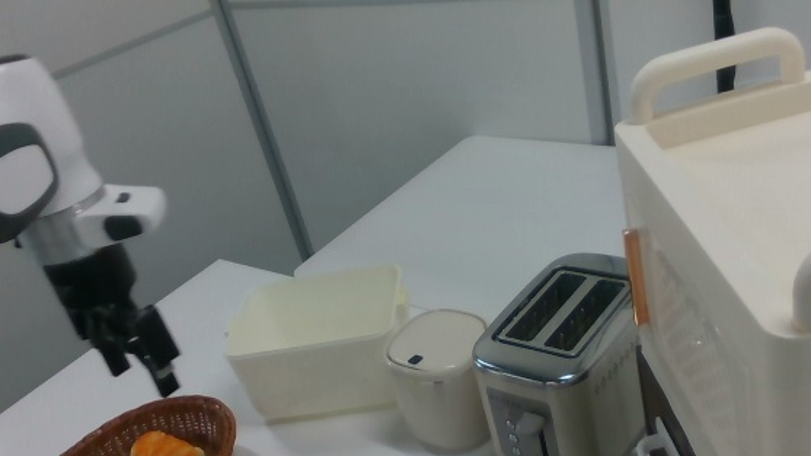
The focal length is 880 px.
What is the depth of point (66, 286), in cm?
83.1
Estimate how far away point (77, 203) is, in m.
0.795
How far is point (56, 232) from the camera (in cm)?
79.4
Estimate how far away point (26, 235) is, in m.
0.798
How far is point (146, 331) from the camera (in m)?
0.843
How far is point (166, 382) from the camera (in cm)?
88.7
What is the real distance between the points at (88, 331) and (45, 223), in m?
0.157
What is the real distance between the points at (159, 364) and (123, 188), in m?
0.173
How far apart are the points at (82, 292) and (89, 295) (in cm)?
0.7
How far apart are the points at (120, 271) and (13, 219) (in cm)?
14.6
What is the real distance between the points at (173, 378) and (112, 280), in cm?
11.8
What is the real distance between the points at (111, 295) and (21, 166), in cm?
16.7
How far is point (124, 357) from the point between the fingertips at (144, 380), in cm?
4.6
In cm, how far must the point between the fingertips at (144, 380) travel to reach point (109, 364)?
4.7
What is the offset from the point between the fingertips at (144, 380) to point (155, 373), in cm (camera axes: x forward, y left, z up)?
-5.0, -2.7, 1.2
